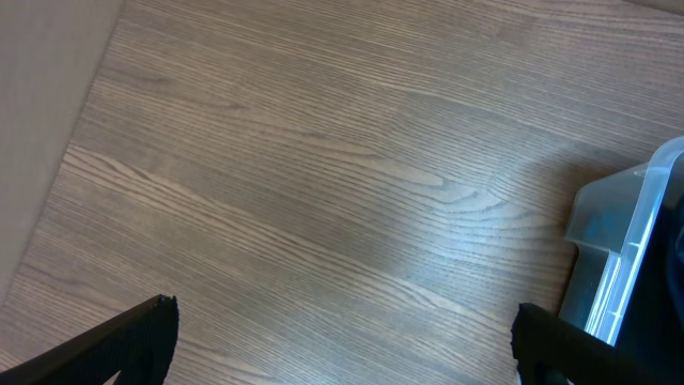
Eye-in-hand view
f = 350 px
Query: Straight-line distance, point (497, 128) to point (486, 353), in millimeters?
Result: 247 mm
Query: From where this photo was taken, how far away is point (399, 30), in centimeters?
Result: 41.6 cm
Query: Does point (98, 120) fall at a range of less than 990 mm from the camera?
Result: yep
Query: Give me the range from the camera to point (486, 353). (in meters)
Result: 0.374 m
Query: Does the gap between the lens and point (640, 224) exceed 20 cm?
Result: yep
